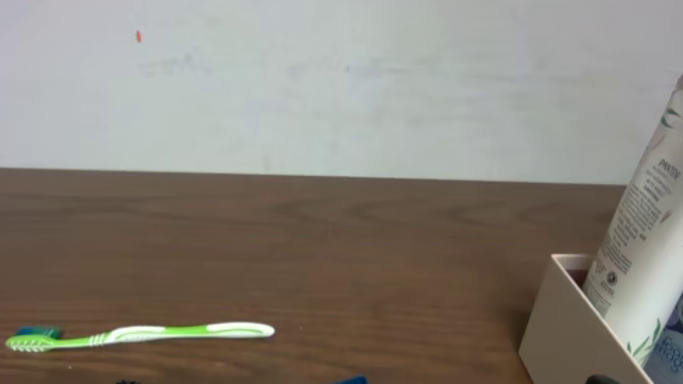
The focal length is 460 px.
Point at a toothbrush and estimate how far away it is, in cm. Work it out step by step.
Location: (34, 338)
Endpoints: (7, 339), (272, 334)
Span in the image = sqrt((272 - 7)^2 + (339 - 334)^2) = 265 px
Real span: about 19.2 cm
Distance = focal length * real span / span in the image = 460 * 19.2 / 265 = 33.3 cm
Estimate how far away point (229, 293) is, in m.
0.394
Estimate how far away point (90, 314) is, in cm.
36.1
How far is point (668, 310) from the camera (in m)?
0.237
